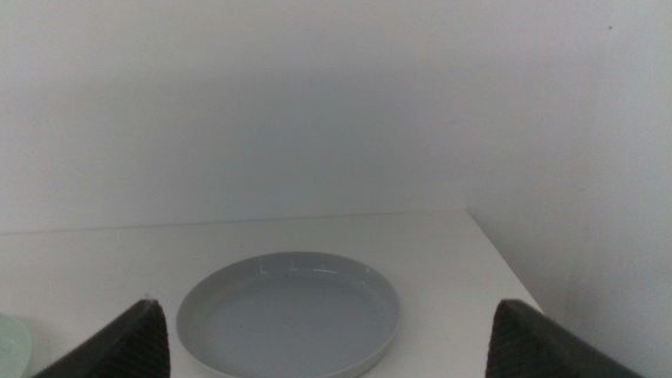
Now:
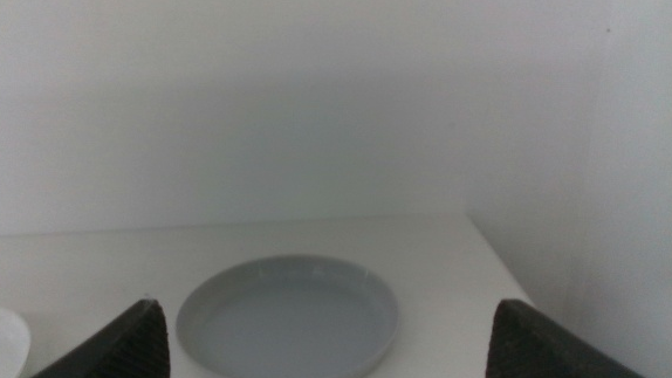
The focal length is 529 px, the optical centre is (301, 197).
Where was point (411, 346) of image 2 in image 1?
[412, 334]
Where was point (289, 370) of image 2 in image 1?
[290, 358]
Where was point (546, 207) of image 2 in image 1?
[548, 194]
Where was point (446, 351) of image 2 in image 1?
[447, 339]
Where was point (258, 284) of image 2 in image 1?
[258, 272]
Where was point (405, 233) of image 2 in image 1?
[406, 220]
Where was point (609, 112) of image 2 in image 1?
[613, 98]
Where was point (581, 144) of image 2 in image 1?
[584, 130]
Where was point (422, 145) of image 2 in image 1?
[423, 132]
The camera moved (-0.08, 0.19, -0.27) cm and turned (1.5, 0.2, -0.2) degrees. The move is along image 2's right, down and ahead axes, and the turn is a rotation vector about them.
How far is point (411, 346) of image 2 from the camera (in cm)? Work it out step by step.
In image 1: (412, 334)
Lens distortion: small
Without the rotation = (412, 334) rotated by (-1.5, -0.2, 0.2) degrees = (410, 349)
Shift in y = 349 − 346 = 3 px, too small to triangulate
Estimated depth ≈ 43.9 cm
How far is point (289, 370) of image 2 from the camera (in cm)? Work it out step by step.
In image 1: (290, 358)
Lens distortion: small
Without the rotation = (290, 358) rotated by (-1.5, -0.2, 0.2) degrees = (287, 373)
Shift in y = 373 − 370 = 3 px, too small to triangulate
Estimated depth ≈ 41.1 cm
